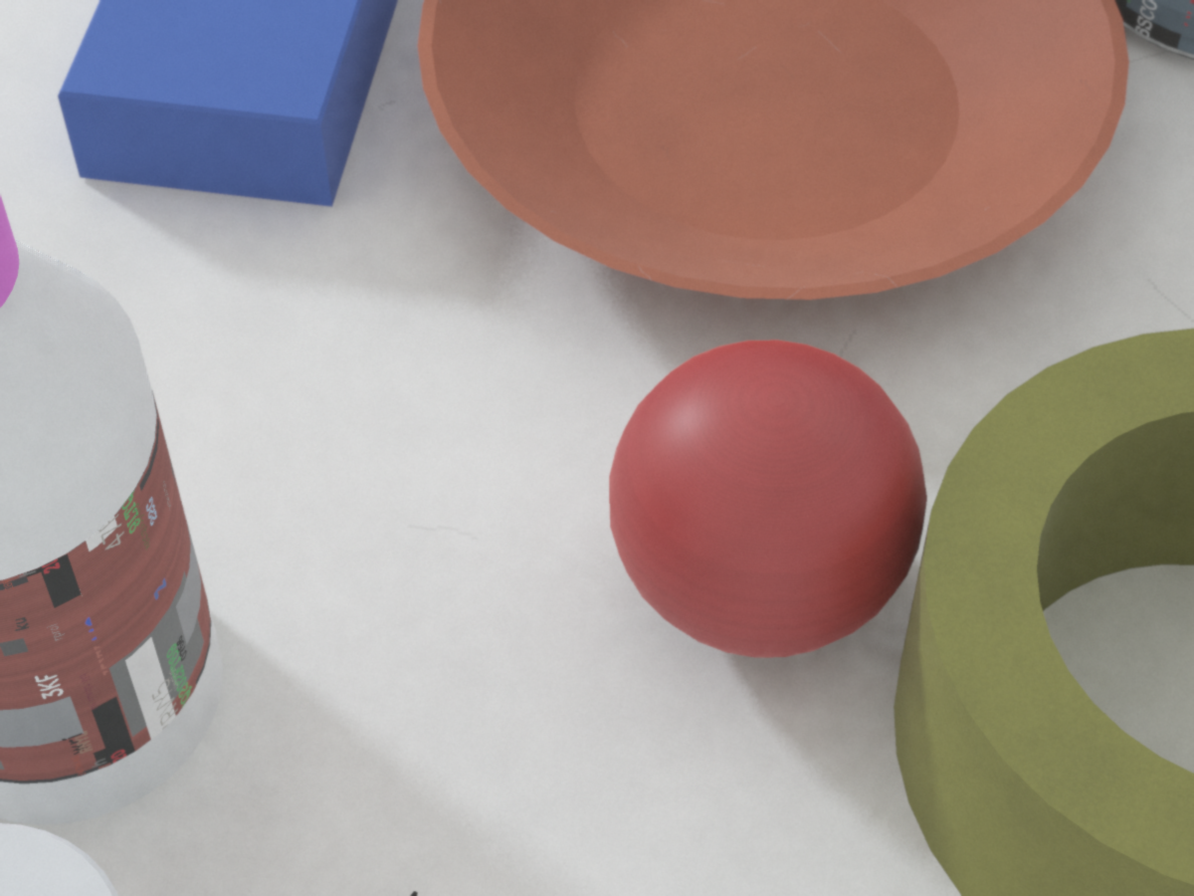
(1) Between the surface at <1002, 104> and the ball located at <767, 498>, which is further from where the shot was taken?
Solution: The surface at <1002, 104> is further away.
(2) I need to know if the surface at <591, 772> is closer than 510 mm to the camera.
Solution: Yes.
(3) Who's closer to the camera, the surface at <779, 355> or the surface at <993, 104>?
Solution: The surface at <779, 355> is nearer the lens.
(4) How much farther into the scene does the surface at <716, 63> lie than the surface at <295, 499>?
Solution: Around 68 mm, I think.
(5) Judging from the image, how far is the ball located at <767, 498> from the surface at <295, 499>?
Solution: Best guess: 108 mm.
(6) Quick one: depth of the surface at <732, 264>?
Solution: Approximately 447 mm.
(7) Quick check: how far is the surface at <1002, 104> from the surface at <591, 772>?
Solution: It's about 184 mm.
